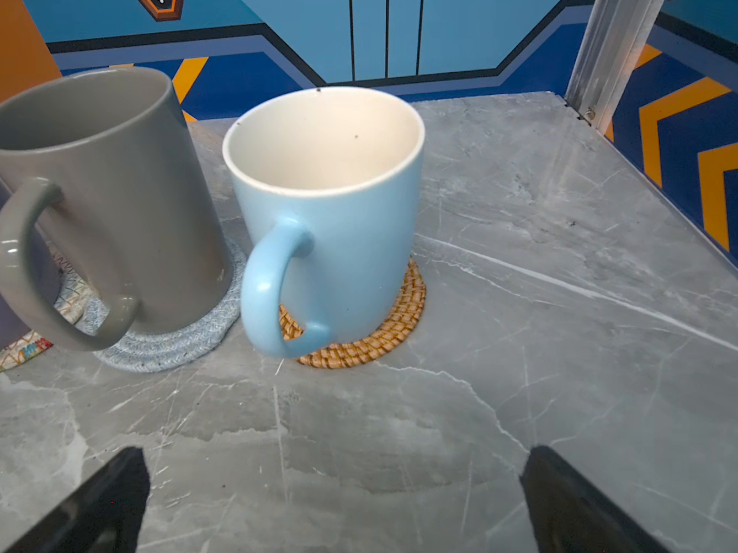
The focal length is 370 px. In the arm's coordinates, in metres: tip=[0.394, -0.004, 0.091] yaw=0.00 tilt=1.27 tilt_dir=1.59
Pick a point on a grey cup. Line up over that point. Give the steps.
Grey cup: pixel (90, 147)
Where the gripper would land: (350, 540)
Gap right in the image ≈ -0.091 m
Gap up in the image ≈ 0.097 m
Image right, in the arm's axes = (cos(yaw), sin(yaw)) = (cos(0.00), sin(0.00)) = (1.000, 0.000)
Image up, in the arm's axes = (-sin(yaw), cos(yaw)) = (0.000, 1.000)
Move = gap right · image right + gap up · image up = -0.091 · (1.000, 0.000) + 0.097 · (0.000, 1.000) = (-0.091, 0.097) m
Goal = tip + move = (0.394, -0.004) + (-0.091, 0.097) = (0.303, 0.093) m
Distance to move = √((-0.091)² + 0.097²) = 0.133 m
Lined up before the move (within 0.02 m)? 0.133 ≥ 0.02, so no
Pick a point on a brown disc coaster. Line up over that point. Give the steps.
Brown disc coaster: pixel (351, 354)
Where the gripper would land: (350, 540)
Gap right in the image ≈ 0.003 m
Gap up in the image ≈ 0.077 m
Image right, in the arm's axes = (cos(yaw), sin(yaw)) = (cos(0.00), sin(0.00)) = (1.000, 0.000)
Image up, in the arm's axes = (-sin(yaw), cos(yaw)) = (0.000, 1.000)
Move = gap right · image right + gap up · image up = 0.003 · (1.000, 0.000) + 0.077 · (0.000, 1.000) = (0.003, 0.077) m
Goal = tip + move = (0.394, -0.004) + (0.003, 0.077) = (0.397, 0.073) m
Distance to move = √(0.003² + 0.077²) = 0.077 m
Lined up before the move (within 0.02 m)? 0.077 ≥ 0.02, so no
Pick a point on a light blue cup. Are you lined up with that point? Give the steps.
Light blue cup: pixel (325, 149)
Where the gripper would land: (350, 540)
Gap right in the image ≈ -0.005 m
Gap up in the image ≈ 0.141 m
Image right, in the arm's axes = (cos(yaw), sin(yaw)) = (cos(0.00), sin(0.00)) = (1.000, 0.000)
Image up, in the arm's axes = (-sin(yaw), cos(yaw)) = (0.000, 1.000)
Move = gap right · image right + gap up · image up = -0.005 · (1.000, 0.000) + 0.141 · (0.000, 1.000) = (-0.005, 0.141) m
Goal = tip + move = (0.394, -0.004) + (-0.005, 0.141) = (0.389, 0.137) m
Distance to move = √((-0.005)² + 0.141²) = 0.141 m
Lined up (within 0.02 m)? 0.141 ≥ 0.02, so no
